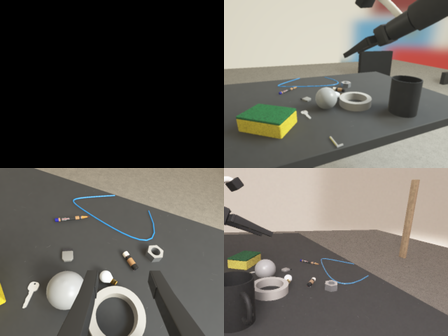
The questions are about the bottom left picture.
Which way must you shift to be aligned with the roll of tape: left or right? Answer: For alignment with the roll of tape, the direction of travel is right.
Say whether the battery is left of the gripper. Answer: Nope
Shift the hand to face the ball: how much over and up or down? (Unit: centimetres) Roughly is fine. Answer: Along its own axes, the gripper should go toward the ball by 9 cm to the left and 7 cm down.
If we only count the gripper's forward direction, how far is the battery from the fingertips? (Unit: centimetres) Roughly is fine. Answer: Projected onto the approach axis, the distance from the fingertips to the battery comes to 18 cm.
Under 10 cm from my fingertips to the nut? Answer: Nope
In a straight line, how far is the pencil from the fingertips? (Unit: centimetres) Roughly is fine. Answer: The distance separating the pencil from the fingertips is 31 cm.
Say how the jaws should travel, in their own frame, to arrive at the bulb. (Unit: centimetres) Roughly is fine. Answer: To touch the bulb, the robot must shift its gripper 2 cm to the left, 10 cm down and 12 cm forward.
